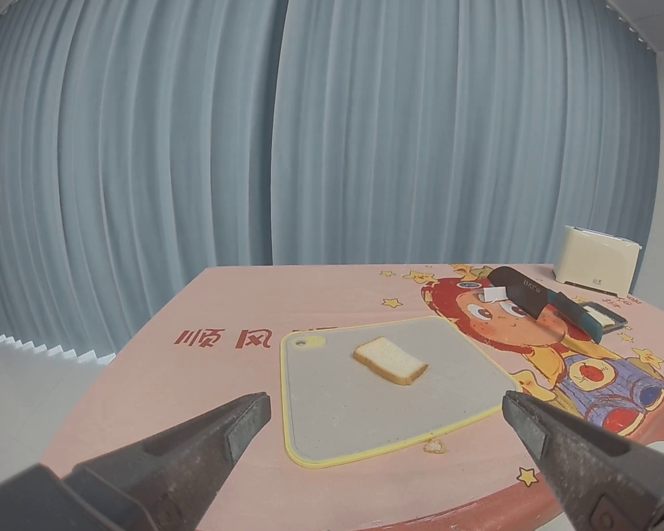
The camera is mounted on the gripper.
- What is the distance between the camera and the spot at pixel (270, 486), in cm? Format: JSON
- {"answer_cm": 15.3}
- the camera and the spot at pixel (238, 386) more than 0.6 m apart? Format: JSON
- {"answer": false}
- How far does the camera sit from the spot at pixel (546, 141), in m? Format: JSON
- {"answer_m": 1.028}
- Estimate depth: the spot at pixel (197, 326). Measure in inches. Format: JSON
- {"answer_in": 14.8}
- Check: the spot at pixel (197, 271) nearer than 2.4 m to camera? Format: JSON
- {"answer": true}
